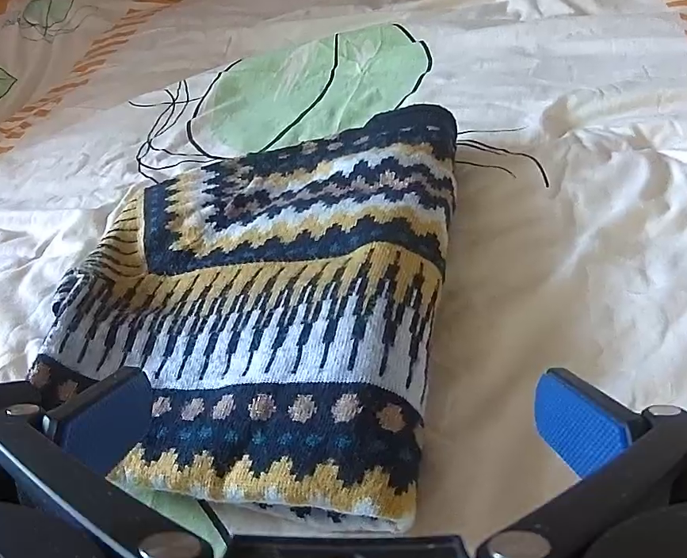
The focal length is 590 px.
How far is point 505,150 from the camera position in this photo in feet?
1.294

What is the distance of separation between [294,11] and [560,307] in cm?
60.2

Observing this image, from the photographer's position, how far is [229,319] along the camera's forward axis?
0.274 meters

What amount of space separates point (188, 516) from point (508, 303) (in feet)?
0.604

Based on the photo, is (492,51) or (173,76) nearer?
(492,51)

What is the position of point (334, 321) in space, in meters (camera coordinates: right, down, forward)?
(-0.004, 0.018, 0.246)

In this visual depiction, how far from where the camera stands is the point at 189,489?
0.230 meters

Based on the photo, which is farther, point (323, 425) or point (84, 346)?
point (84, 346)

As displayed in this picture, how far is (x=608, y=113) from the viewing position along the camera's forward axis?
1.352ft

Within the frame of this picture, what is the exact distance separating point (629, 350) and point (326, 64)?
44.9cm

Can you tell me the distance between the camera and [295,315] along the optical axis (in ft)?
0.848

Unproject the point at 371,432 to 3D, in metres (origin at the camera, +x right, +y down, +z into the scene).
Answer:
(0.010, 0.056, 0.211)

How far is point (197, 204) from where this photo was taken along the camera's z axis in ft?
1.197

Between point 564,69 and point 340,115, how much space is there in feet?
0.682

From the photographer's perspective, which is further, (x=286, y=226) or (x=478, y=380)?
(x=286, y=226)

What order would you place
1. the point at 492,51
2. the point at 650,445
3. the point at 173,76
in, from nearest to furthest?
1. the point at 650,445
2. the point at 492,51
3. the point at 173,76

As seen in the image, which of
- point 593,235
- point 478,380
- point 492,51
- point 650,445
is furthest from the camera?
point 492,51

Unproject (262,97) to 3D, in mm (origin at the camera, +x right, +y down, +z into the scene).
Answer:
(-82, -183, 574)

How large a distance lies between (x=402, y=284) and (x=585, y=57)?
0.362 m

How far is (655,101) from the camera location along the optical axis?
408mm

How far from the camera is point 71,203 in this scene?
49.5cm

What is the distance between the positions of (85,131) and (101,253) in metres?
0.353

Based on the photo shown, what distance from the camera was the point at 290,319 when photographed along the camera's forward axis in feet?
0.850
